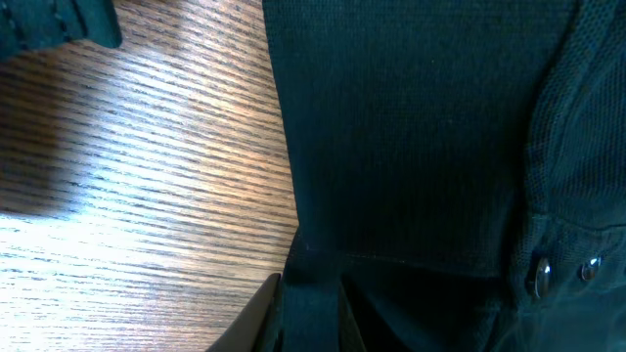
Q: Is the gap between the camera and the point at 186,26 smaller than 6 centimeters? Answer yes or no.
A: No.
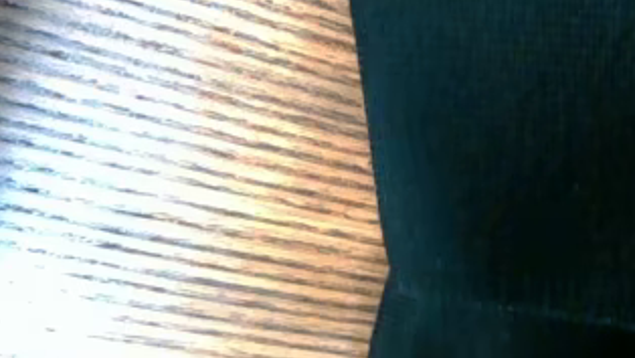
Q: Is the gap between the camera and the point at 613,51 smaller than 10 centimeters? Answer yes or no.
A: Yes.
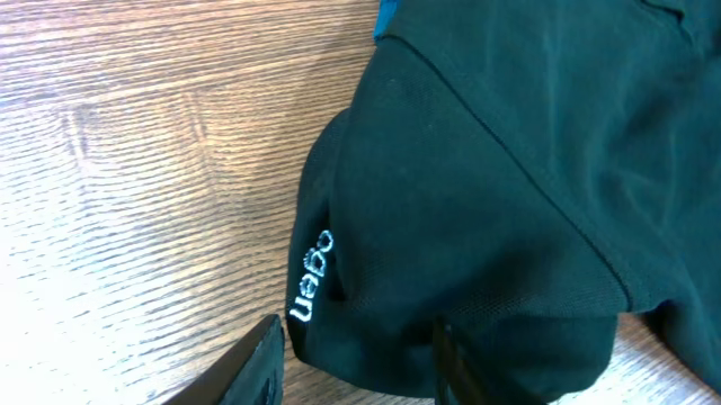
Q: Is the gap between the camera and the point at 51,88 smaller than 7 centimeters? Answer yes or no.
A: No.
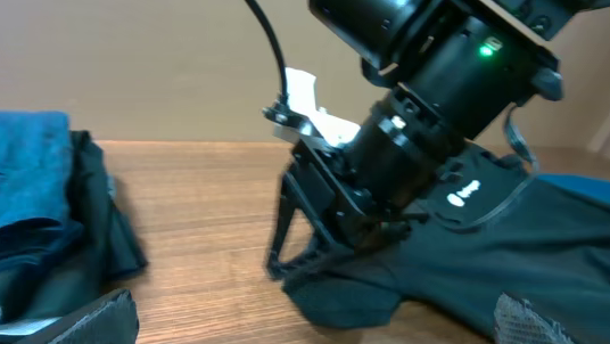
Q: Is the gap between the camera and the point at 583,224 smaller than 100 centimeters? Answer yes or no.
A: Yes.
